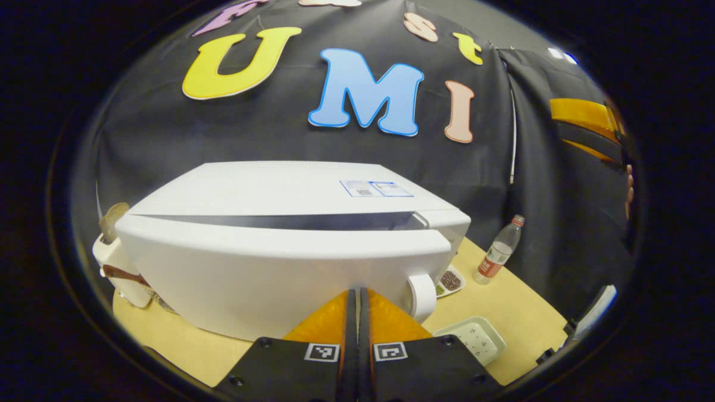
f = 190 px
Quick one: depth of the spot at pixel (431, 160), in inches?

Roughly 25.2 inches

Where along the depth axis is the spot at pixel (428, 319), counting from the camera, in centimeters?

Roughly 30.8 centimeters

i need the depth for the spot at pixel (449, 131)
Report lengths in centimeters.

Roughly 62.1 centimeters

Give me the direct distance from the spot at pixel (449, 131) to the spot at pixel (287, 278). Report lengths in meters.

Roughly 0.738 meters

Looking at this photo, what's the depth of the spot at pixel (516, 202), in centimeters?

Roughly 69.5 centimeters

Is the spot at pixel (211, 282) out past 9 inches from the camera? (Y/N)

N

